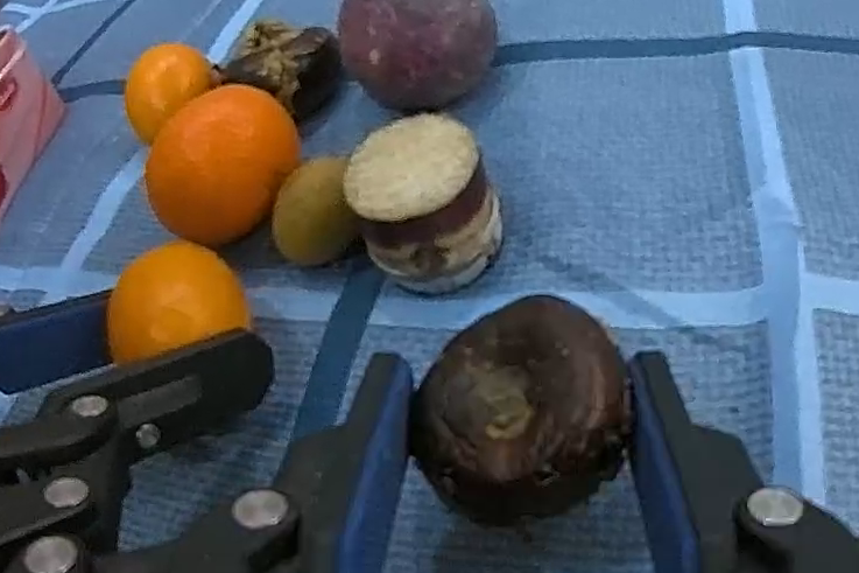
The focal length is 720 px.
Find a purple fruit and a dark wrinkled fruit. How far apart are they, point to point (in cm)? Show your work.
Purple fruit: pixel (419, 29), depth ≈ 20.0 cm
Dark wrinkled fruit: pixel (522, 419), depth ≈ 10.3 cm
Difference in the image plane ≈ 8.5 cm
Depth difference = 20.0 - 10.3 = 9.7 cm
Straight-line distance = √(difference in the image plane² + depth difference²) = √(8.5² + 9.7²) = 12.9 cm
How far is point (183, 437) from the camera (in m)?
0.122
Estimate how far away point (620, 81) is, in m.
0.219
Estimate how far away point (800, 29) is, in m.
0.223
